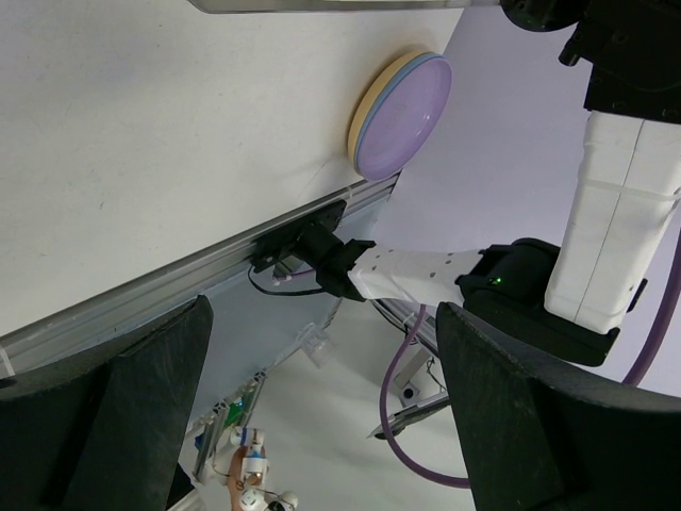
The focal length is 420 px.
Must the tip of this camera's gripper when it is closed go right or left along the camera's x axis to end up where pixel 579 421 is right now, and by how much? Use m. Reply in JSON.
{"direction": "right", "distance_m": 0.042}

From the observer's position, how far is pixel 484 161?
73.9 cm

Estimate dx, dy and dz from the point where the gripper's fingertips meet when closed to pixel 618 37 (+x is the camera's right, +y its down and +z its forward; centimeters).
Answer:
(13.8, -12.2, 4.5)

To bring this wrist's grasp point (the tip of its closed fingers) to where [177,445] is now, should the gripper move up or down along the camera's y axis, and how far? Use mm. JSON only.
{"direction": "down", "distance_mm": 36}

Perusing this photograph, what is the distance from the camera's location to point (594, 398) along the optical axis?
0.06m

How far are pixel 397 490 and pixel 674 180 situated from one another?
1.39m

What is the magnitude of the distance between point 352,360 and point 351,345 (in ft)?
0.17

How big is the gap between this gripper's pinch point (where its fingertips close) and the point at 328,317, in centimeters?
103.1

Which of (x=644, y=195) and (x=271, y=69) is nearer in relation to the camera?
(x=644, y=195)

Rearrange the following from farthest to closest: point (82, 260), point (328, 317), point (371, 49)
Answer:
point (328, 317)
point (371, 49)
point (82, 260)

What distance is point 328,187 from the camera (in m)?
0.65

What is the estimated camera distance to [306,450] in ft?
5.06

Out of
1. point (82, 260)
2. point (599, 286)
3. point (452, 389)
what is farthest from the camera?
point (82, 260)

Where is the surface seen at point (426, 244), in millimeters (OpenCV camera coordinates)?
(185, -30, 887)

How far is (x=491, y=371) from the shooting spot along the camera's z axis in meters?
0.10

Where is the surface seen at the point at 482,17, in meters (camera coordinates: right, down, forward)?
(0.226, -0.378, 0.648)

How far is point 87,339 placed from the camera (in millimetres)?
436

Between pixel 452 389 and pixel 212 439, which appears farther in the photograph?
pixel 212 439

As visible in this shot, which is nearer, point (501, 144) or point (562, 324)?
point (562, 324)

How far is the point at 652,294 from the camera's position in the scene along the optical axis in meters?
0.66

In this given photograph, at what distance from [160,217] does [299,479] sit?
1536 mm

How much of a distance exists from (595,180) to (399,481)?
1.32 metres

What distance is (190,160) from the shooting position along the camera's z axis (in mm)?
389

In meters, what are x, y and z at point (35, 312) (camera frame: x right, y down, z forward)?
(-0.267, 0.048, 0.363)

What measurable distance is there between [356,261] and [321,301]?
0.47m

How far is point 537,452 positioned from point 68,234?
0.37m

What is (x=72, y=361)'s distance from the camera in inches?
3.52
